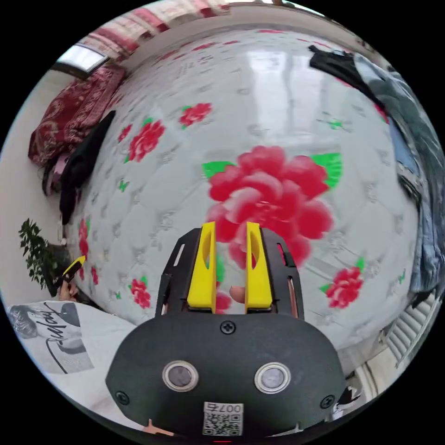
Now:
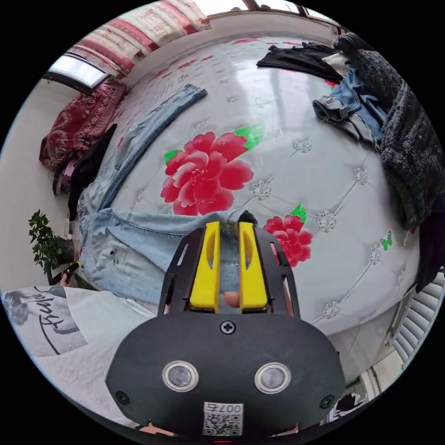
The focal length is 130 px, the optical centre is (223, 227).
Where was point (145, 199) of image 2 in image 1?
[176, 227]
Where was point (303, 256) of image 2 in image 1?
[354, 299]
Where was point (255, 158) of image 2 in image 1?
[334, 203]
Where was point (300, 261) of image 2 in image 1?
[351, 302]
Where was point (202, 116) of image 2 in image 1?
[254, 118]
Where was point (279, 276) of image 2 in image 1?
on the gripper
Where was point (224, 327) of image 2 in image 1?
on the gripper
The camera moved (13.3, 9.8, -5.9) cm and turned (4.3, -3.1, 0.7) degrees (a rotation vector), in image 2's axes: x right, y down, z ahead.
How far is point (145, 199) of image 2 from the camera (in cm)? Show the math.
Same point in image 1: (176, 227)
Lens distortion: too large to triangulate
Depth by eye ≈ 31.5 cm
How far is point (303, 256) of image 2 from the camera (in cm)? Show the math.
Same point in image 1: (354, 299)
Lens distortion: too large to triangulate
Depth by eye ≈ 17.8 cm
